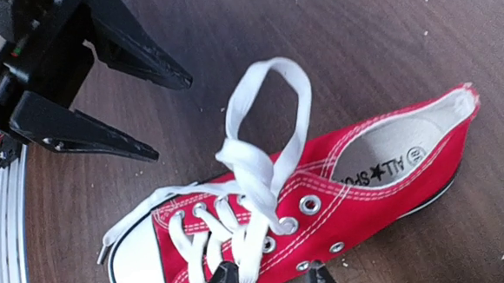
If the robot exchanged the positions of the white rubber toe cap located at (136, 269) and the shoe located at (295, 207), would the white rubber toe cap located at (136, 269) appear on the right or left of the shoe? Format: JSON
=> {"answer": "right"}
If the robot grabbed the shoe when it meant to grab the white rubber toe cap located at (136, 269), did it err to the right or left? Format: JSON
=> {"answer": "right"}
Sweeping upward from the bottom border of the picture, would the shoe be reached before the white rubber toe cap located at (136, 269)? Format: JSON
=> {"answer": "no"}
